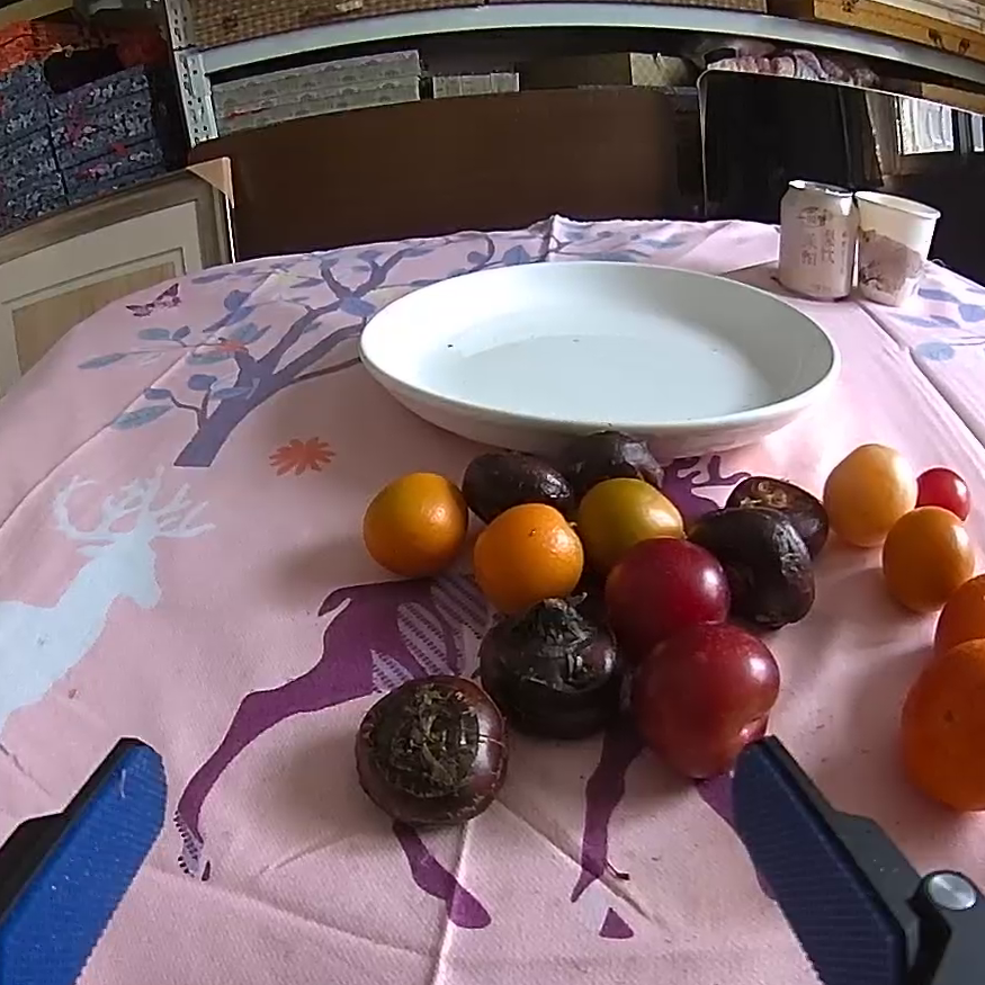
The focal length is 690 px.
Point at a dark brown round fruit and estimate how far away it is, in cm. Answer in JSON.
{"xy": [435, 739], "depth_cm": 17.0}
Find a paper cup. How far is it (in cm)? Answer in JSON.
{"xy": [892, 225], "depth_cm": 40.8}
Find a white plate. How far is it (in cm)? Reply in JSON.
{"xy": [691, 363], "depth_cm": 36.9}
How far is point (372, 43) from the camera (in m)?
1.030
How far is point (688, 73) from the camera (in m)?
1.087
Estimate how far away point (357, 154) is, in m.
1.096
